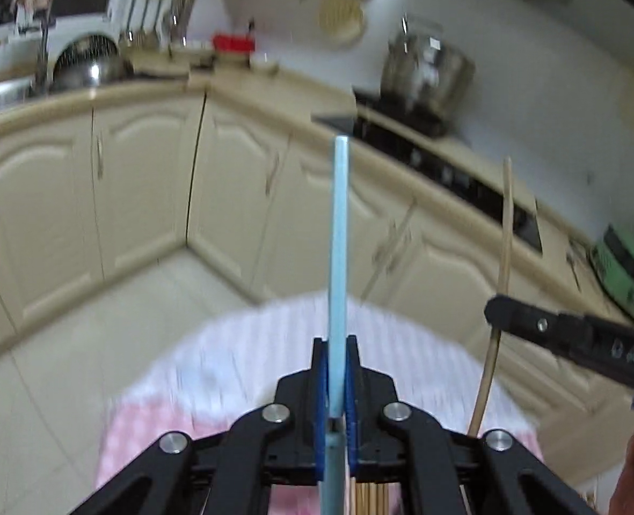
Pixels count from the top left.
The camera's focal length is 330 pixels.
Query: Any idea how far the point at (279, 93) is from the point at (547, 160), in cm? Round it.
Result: About 106 centimetres
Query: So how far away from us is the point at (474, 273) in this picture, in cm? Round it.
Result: About 79 centimetres
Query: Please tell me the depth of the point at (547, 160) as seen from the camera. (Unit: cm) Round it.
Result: About 101 centimetres
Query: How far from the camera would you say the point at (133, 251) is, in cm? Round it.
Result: About 118 centimetres
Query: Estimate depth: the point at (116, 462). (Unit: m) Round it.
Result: About 0.23 metres
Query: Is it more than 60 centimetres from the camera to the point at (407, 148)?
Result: Yes
